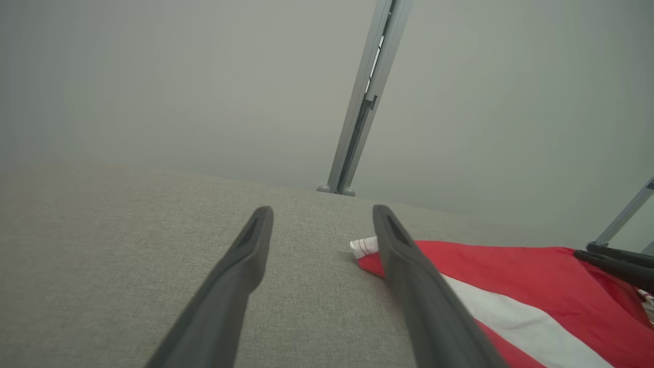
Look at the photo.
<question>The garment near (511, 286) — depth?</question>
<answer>20.9 centimeters.</answer>
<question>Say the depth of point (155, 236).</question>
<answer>23.4 centimeters.</answer>
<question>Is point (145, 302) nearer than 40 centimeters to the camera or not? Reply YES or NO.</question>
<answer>YES.</answer>
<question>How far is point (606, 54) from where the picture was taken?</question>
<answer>58.2 centimeters.</answer>
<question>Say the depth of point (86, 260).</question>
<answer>19.5 centimeters.</answer>
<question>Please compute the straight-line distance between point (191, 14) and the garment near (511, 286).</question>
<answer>67.1 centimeters.</answer>
